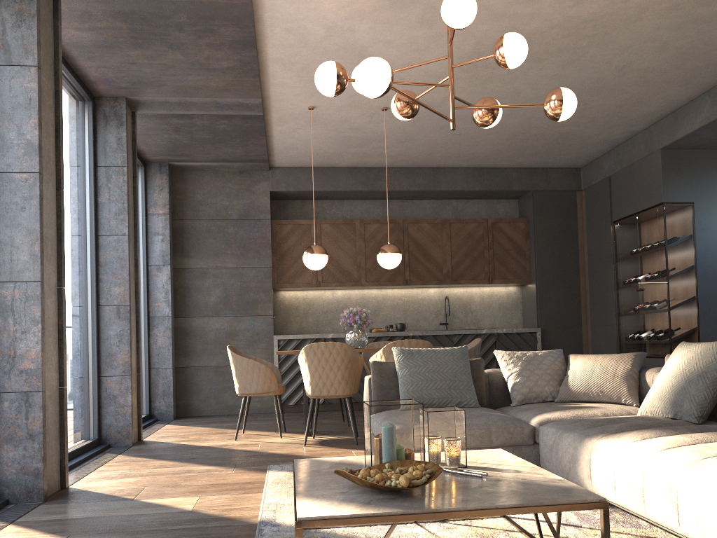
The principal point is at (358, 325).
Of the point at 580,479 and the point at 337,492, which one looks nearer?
the point at 337,492

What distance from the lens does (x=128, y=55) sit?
461 centimetres

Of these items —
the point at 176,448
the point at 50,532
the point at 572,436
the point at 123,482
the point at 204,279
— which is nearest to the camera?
the point at 50,532

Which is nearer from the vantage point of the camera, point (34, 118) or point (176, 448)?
point (34, 118)

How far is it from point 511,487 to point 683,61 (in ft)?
15.2

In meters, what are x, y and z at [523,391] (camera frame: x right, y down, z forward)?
(1.10, 0.44, 4.11)

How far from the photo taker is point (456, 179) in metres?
7.97

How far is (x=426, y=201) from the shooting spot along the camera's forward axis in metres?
8.42

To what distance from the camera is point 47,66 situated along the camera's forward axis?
3.64 meters

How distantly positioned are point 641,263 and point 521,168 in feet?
6.79

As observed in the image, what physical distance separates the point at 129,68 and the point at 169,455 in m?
3.02

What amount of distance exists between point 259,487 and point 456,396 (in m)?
1.35

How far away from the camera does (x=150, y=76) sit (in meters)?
4.95

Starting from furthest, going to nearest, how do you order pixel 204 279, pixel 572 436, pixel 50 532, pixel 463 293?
pixel 463 293 → pixel 204 279 → pixel 572 436 → pixel 50 532

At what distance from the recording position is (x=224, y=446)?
5.10 m

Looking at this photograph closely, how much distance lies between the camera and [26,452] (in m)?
3.35

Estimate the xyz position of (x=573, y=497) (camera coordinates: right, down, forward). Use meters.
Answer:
(0.65, 0.52, 1.87)

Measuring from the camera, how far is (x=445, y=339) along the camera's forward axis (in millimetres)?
7796

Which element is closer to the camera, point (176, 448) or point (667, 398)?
point (667, 398)

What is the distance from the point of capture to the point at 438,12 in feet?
13.9

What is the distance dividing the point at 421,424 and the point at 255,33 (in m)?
3.42

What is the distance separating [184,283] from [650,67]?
540 cm

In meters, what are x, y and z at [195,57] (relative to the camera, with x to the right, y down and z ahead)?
(-1.23, -2.02, 4.66)
